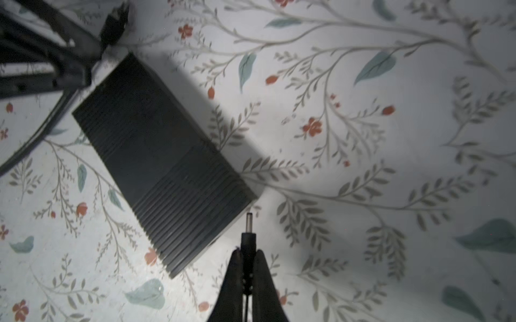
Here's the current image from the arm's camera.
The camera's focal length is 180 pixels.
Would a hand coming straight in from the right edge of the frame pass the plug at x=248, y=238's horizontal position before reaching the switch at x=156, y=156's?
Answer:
Yes
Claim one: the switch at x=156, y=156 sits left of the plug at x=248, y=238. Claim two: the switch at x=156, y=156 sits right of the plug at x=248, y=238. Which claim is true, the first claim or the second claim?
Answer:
The first claim
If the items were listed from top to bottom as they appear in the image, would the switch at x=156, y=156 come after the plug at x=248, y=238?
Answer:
No
